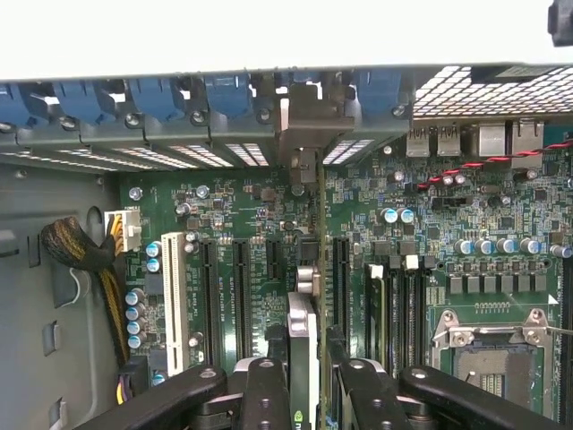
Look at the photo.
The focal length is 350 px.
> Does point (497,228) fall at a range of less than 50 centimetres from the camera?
Yep.
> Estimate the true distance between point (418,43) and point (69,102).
9.0 centimetres.
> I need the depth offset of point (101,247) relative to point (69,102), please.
7.6 centimetres.
